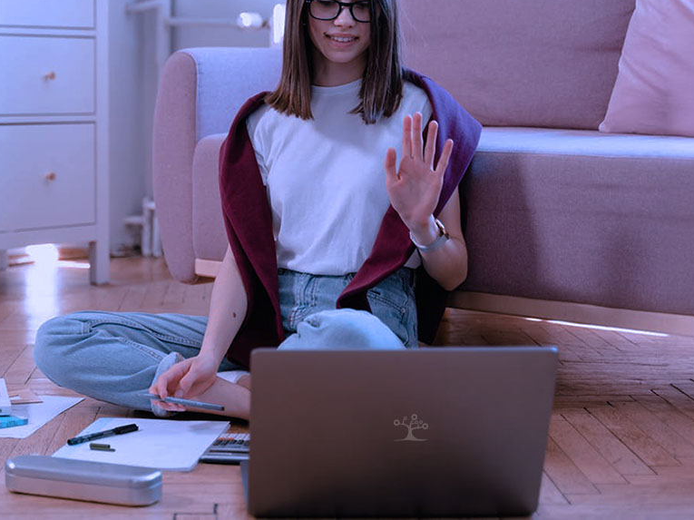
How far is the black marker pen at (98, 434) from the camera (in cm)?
163.3
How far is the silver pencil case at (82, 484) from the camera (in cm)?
143.5
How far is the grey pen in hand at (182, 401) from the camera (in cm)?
164.5
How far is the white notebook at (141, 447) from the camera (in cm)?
161.8
